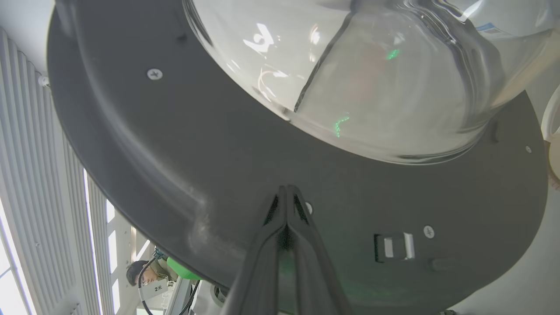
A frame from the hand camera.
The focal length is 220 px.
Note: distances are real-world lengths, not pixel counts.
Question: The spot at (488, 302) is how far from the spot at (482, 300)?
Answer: around 1.2 centimetres

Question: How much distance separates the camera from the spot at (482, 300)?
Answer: around 38.5 centimetres

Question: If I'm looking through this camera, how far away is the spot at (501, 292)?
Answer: around 36.9 centimetres

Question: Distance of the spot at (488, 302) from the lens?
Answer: around 37.5 centimetres

